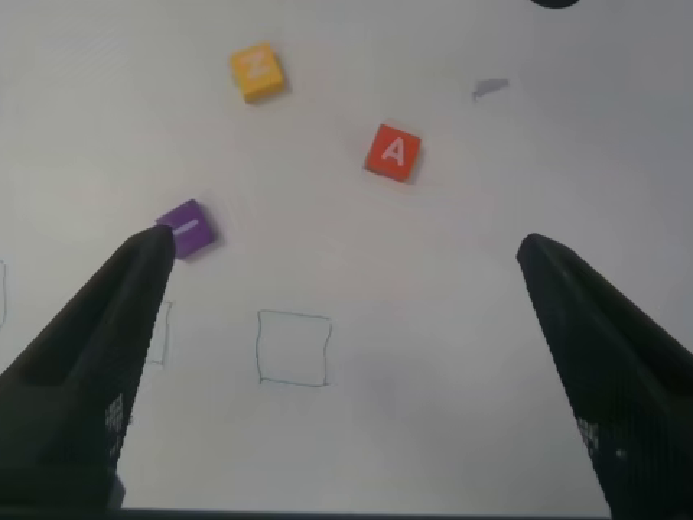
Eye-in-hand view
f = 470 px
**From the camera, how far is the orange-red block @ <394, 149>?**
Approximately 0.319 meters

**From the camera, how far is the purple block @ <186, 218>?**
Approximately 0.310 meters

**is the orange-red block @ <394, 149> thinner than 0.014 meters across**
No

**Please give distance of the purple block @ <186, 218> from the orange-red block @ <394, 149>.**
Approximately 0.147 meters

